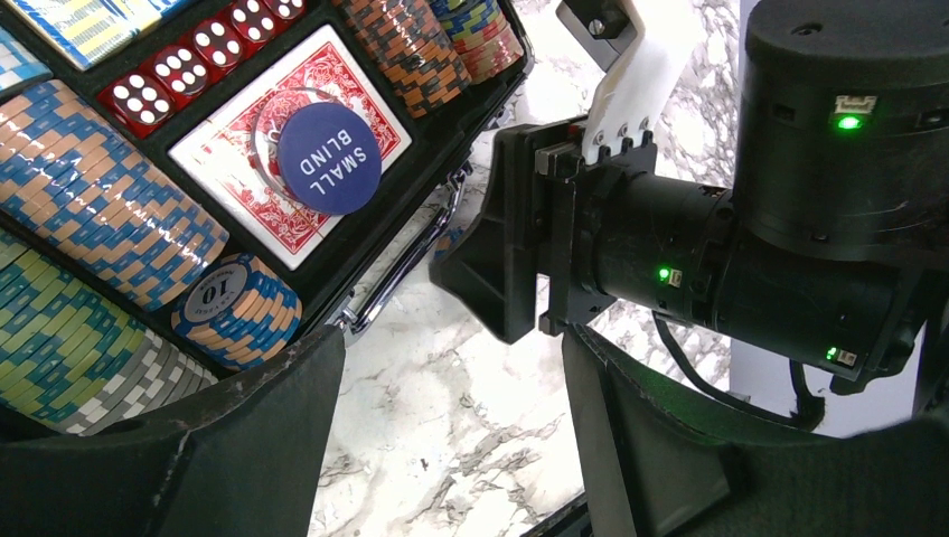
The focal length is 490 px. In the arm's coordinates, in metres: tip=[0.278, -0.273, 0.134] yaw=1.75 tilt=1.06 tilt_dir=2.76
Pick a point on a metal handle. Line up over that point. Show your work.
Metal handle: pixel (354, 321)
Where the gripper would land: (324, 311)
Offset right in the image: about 0.031 m
Offset up in the image: about -0.011 m
Image right, in the arm's axes = (cos(yaw), sin(yaw)) = (cos(1.75), sin(1.75)) = (-0.178, 0.984)
Image up, in the arm's axes = (-sin(yaw), cos(yaw)) = (-0.984, -0.178)
Move = offset right * image right + offset up * image up = 0.031 * (-0.178, 0.984) + (-0.011) * (-0.984, -0.178) = (0.005, 0.032) m
Goal = tip + move = (0.278, -0.273) + (0.005, 0.032) = (0.283, -0.241) m
Length of the move = sqrt(0.005^2 + 0.032^2) = 0.032 m
Lined up before the move (within 0.02 m)? 0.032 >= 0.02, so no
